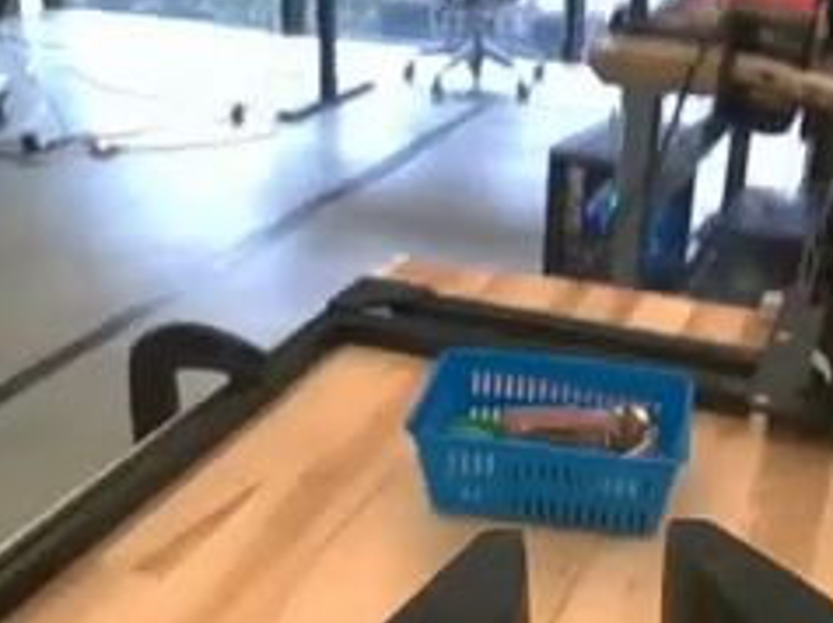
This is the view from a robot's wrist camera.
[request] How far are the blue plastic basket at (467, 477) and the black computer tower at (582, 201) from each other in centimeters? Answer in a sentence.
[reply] I'd say 211.1 cm.
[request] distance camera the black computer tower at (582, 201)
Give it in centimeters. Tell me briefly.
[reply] 268.0 cm, roughly.
